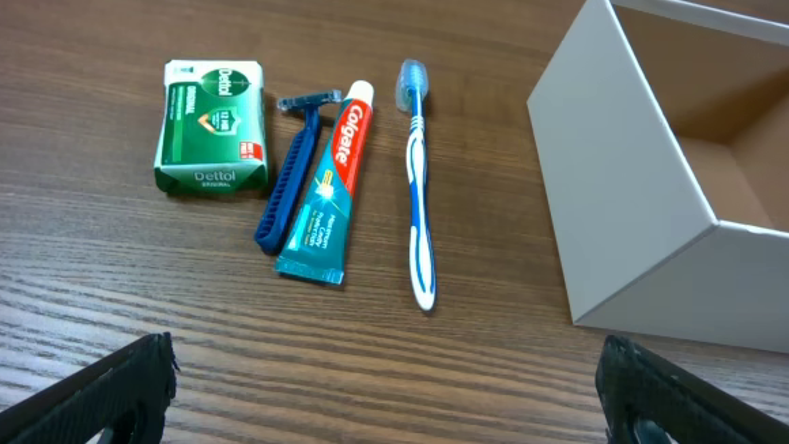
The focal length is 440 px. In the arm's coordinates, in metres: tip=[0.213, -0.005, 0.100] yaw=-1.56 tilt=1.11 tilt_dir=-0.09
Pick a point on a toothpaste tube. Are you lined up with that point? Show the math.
Toothpaste tube: at (328, 185)
Going straight down, the gripper lands at: (332, 442)
Gap right in the image ≈ -0.014 m
Gap up in the image ≈ 0.125 m
Image right, in the arm's axes = (cos(yaw), sin(yaw)) = (cos(-1.56), sin(-1.56)) = (0.011, -1.000)
Image up, in the arm's axes = (-sin(yaw), cos(yaw)) = (1.000, 0.011)
Move = gap right × image right + gap up × image up = -0.014 × (0.011, -1.000) + 0.125 × (1.000, 0.011) = (0.125, 0.015) m
New position = tip + move = (0.213, -0.005) + (0.125, 0.015) = (0.338, 0.010) m
Length of the move = √(0.125² + 0.015²) = 0.126 m
Lined up (within 0.02 m)? 0.126 ≥ 0.02, so no
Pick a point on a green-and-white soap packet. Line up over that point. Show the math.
Green-and-white soap packet: at (211, 127)
Going straight down, the gripper lands at: (332, 442)
Gap right in the image ≈ -0.080 m
Gap up in the image ≈ 0.147 m
Image right, in the arm's axes = (cos(yaw), sin(yaw)) = (cos(-1.56), sin(-1.56)) = (0.011, -1.000)
Image up, in the arm's axes = (-sin(yaw), cos(yaw)) = (1.000, 0.011)
Move = gap right × image right + gap up × image up = -0.080 × (0.011, -1.000) + 0.147 × (1.000, 0.011) = (0.146, 0.082) m
New position = tip + move = (0.213, -0.005) + (0.146, 0.082) = (0.359, 0.077) m
Length of the move = √(0.146² + 0.082²) = 0.167 m
Lined up to begin with (within 0.02 m)? 0.167 ≥ 0.02, so no
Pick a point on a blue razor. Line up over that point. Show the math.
Blue razor: at (289, 177)
Going straight down, the gripper lands at: (332, 442)
Gap right in the image ≈ -0.036 m
Gap up in the image ≈ 0.131 m
Image right, in the arm's axes = (cos(yaw), sin(yaw)) = (cos(-1.56), sin(-1.56)) = (0.011, -1.000)
Image up, in the arm's axes = (-sin(yaw), cos(yaw)) = (1.000, 0.011)
Move = gap right × image right + gap up × image up = -0.036 × (0.011, -1.000) + 0.131 × (1.000, 0.011) = (0.131, 0.037) m
New position = tip + move = (0.213, -0.005) + (0.131, 0.037) = (0.344, 0.032) m
Length of the move = √(0.131² + 0.037²) = 0.136 m
Lined up to begin with (within 0.02 m)? 0.136 ≥ 0.02, so no
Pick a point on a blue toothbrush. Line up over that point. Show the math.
Blue toothbrush: at (418, 185)
Going straight down, the gripper lands at: (332, 442)
Gap right in the image ≈ 0.039 m
Gap up in the image ≈ 0.137 m
Image right, in the arm's axes = (cos(yaw), sin(yaw)) = (cos(-1.56), sin(-1.56)) = (0.011, -1.000)
Image up, in the arm's axes = (-sin(yaw), cos(yaw)) = (1.000, 0.011)
Move = gap right × image right + gap up × image up = 0.039 × (0.011, -1.000) + 0.137 × (1.000, 0.011) = (0.137, -0.037) m
New position = tip + move = (0.213, -0.005) + (0.137, -0.037) = (0.350, -0.042) m
Length of the move = √(0.137² + (-0.037)²) = 0.142 m
Lined up to begin with (within 0.02 m)? 0.142 ≥ 0.02, so no
